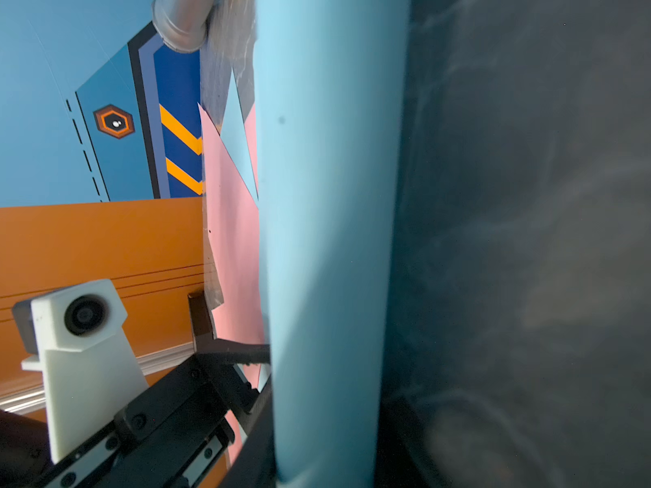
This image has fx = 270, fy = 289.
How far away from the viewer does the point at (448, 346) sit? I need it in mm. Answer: 69mm
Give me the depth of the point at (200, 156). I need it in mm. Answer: 463mm
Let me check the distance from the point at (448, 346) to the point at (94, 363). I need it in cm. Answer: 20.0cm
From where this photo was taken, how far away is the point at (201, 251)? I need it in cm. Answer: 63.0cm
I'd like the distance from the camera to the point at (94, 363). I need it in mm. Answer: 165mm
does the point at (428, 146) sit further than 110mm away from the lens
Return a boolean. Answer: false
